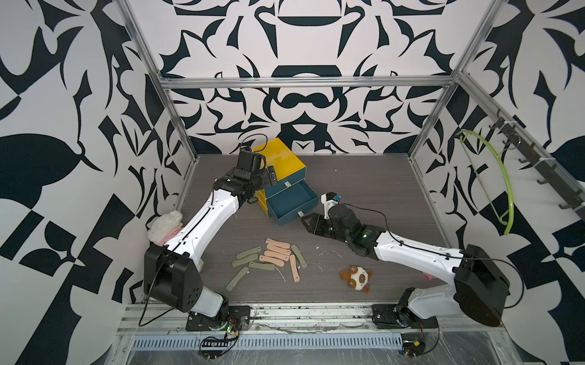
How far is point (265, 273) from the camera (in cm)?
85.3
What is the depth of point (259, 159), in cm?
65.0
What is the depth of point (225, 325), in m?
0.729
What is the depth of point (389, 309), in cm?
76.5
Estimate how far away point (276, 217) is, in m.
0.843
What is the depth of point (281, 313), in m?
0.769
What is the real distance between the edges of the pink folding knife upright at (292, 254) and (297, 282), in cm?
9.8
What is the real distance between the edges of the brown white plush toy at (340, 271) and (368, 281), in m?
0.102
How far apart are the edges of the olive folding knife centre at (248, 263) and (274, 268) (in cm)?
10.0
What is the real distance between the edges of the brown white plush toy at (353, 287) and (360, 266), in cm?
7.5
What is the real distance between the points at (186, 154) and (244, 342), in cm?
91.4
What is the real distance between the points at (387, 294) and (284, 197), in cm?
50.7
